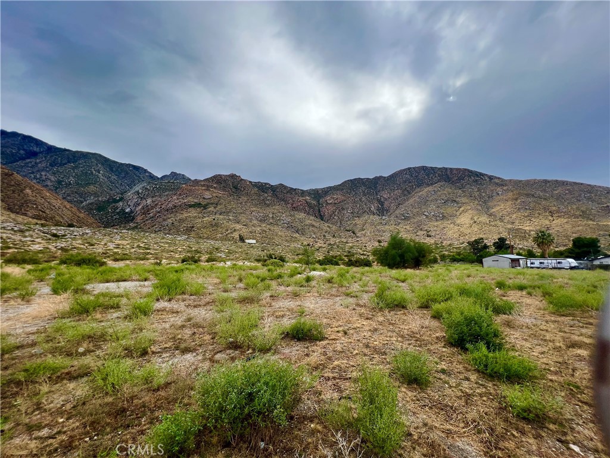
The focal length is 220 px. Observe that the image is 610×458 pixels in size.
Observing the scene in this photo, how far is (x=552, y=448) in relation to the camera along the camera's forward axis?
2383 millimetres

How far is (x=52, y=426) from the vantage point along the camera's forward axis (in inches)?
104

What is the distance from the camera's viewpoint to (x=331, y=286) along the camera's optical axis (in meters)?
11.9

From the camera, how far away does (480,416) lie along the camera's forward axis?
2.79 metres

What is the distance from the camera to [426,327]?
5875 mm

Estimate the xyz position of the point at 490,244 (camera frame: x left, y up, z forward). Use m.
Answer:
(-52.27, -4.45, 62.97)

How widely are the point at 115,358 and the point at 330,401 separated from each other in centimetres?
366

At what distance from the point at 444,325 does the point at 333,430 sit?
162 inches

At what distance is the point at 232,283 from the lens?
39.9 feet

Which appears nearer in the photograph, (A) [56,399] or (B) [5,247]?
(A) [56,399]

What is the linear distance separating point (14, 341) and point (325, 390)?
6.74 metres

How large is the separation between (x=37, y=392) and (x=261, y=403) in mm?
3466

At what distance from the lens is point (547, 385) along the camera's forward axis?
339 cm

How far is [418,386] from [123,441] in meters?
3.81

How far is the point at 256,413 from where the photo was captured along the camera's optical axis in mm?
2592

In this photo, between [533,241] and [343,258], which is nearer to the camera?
[343,258]

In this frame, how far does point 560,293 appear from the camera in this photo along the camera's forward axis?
26.6 ft

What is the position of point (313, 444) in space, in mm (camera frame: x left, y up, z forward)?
(-92, -2282, 2369)

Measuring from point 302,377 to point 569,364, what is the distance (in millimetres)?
4847

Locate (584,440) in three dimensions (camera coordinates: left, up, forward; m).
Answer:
(-3.13, -2.37, 2.50)

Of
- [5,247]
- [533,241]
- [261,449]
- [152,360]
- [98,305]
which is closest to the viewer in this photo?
[261,449]

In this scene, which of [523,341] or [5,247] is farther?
[5,247]

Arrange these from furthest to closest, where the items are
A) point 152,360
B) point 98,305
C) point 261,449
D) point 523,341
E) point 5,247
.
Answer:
point 5,247
point 98,305
point 523,341
point 152,360
point 261,449
